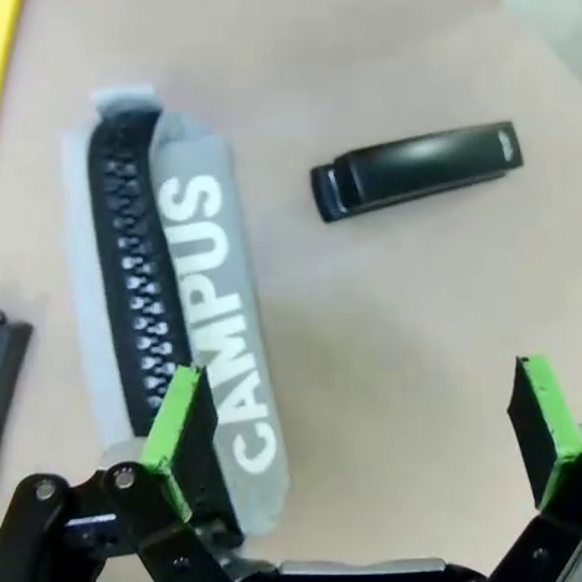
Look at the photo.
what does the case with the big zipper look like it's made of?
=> it looks like soft grey fabric.
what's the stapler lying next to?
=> it's to the right of the grey pouch with white lettering.
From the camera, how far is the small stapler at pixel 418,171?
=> Roughly 26.4 centimetres.
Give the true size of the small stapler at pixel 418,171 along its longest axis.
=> Roughly 12.0 centimetres.
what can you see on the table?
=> a grey campus pouch, a dark stapler, part of a black object at the left edge and a bit of something yellow in the corner
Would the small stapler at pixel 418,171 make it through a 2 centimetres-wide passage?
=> No.
